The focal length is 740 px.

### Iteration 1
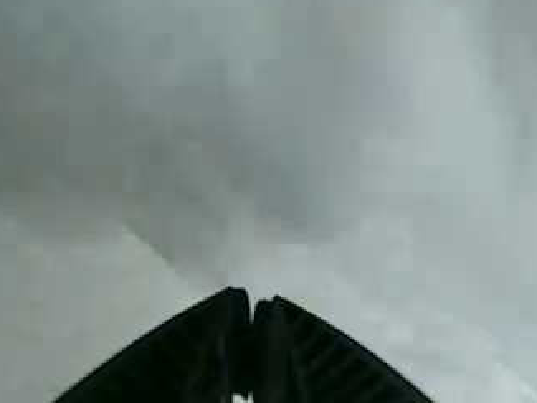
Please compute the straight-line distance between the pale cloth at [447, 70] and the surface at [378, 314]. ~5.5 centimetres
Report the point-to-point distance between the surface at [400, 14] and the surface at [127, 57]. ~5.2 centimetres
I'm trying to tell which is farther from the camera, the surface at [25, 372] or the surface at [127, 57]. The surface at [25, 372]
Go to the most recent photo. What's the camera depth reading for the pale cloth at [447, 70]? ~14.3 centimetres
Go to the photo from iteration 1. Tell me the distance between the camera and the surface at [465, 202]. ~15.3 centimetres

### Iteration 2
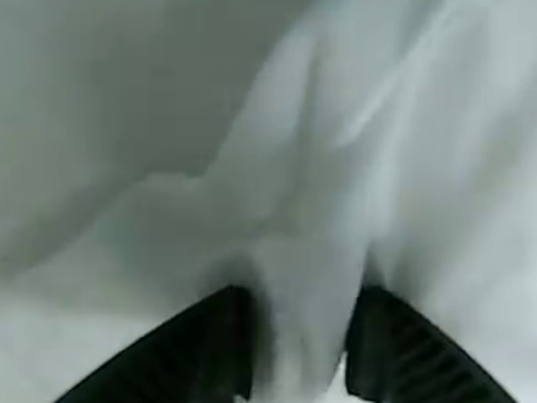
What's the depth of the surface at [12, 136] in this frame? ~11.3 centimetres
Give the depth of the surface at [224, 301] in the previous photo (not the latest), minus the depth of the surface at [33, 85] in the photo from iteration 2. 2.3 centimetres
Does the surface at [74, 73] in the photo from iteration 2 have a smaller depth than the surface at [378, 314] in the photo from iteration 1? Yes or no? Yes
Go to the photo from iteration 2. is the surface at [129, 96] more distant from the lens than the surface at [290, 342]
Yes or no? No
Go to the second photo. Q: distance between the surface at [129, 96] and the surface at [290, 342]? ~5.3 centimetres
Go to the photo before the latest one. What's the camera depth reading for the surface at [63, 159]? ~15.1 centimetres
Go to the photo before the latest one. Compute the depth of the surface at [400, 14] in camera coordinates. ~13.9 centimetres
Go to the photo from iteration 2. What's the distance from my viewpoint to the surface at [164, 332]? ~12.0 centimetres
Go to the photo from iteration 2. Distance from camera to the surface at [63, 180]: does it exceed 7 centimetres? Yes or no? Yes
